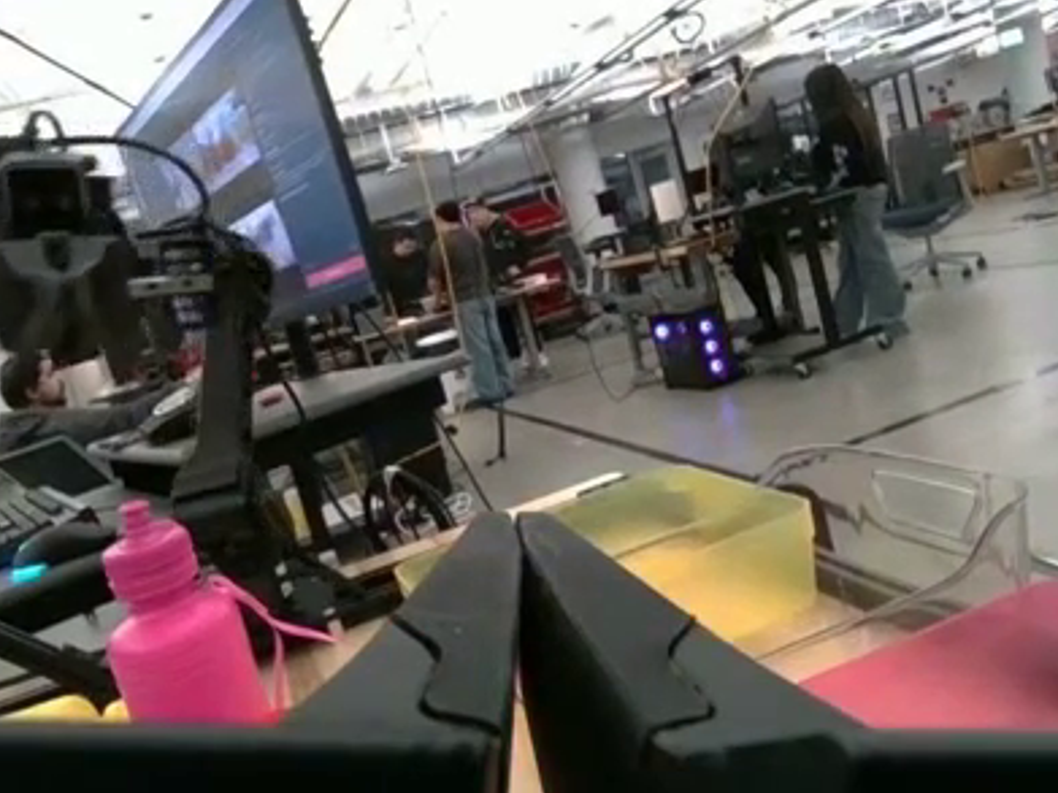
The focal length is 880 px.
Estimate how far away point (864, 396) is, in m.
4.022
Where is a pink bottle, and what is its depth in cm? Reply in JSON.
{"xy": [188, 672], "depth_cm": 43.4}
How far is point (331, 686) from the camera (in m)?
0.063
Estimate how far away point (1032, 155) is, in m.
5.641
